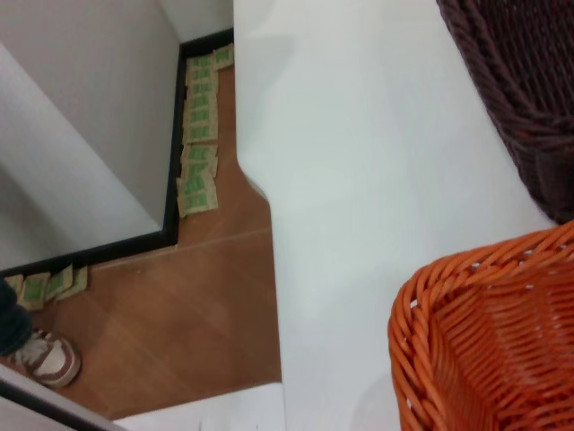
Report the point-to-point distance between the surface at (271, 369) and the surface at (141, 243).
Answer: 0.50 meters
At what distance from the camera does the surface at (125, 288) appear?
Answer: 1.32 meters
Give a pixel on the brown floor, and its distance along the optical axis in m. Don't guess: give 'none' if it isn't shown.
Answer: (196, 315), 1.22 meters
is the camera less than 0.13 meters away from the orange basket at (489, 346)
Don't guess: give 'none' if it isn't shown.
Answer: No
Can the camera see the shoe right now?
Answer: Yes
